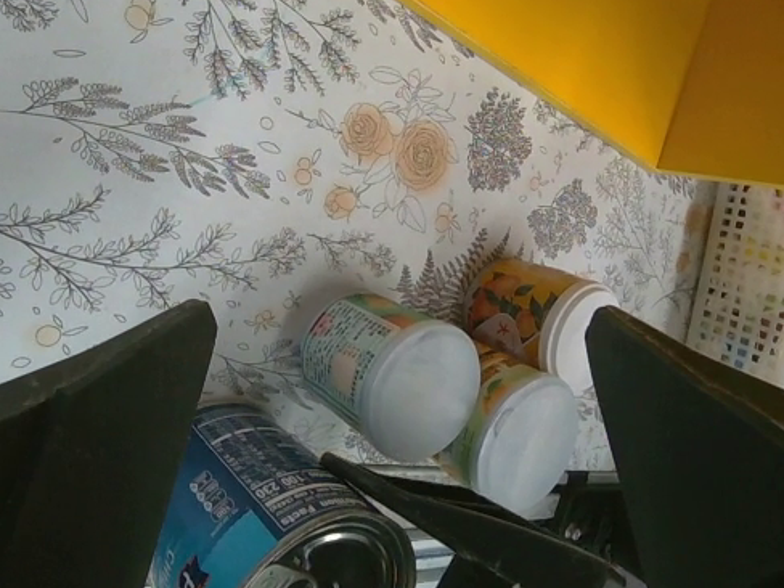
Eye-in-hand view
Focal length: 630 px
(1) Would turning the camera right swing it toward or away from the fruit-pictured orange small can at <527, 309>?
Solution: toward
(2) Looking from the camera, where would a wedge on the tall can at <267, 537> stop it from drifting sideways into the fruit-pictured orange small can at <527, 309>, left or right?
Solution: right
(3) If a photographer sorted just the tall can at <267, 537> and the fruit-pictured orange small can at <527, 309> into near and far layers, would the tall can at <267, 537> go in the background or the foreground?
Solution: the foreground
